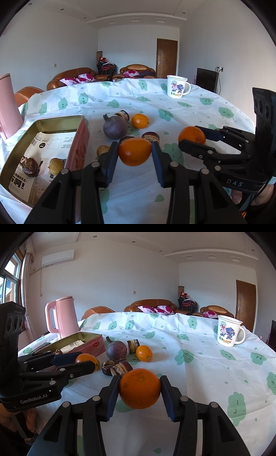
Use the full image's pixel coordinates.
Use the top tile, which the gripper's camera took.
Which is the more faraway one, the purple round fruit located at x=115, y=128 or the open pink tin located at x=78, y=138? The purple round fruit
What is the distance between the open pink tin located at x=78, y=138 and the purple round fruit located at x=115, y=128, measured point to point? 2.7 inches
What is the depth separation between pixel x=176, y=112 and pixel x=177, y=46, the farther of the two? 121.2 inches
Say how far pixel x=85, y=78 is from pixel x=176, y=112. 117.3 inches
From where the camera sits, does pixel x=70, y=44 lie nearer than pixel x=73, y=192? No
Out of pixel x=85, y=78 and pixel x=121, y=38, which one is the farther away? Pixel x=121, y=38
please estimate depth for pixel x=47, y=95 13.1 inches
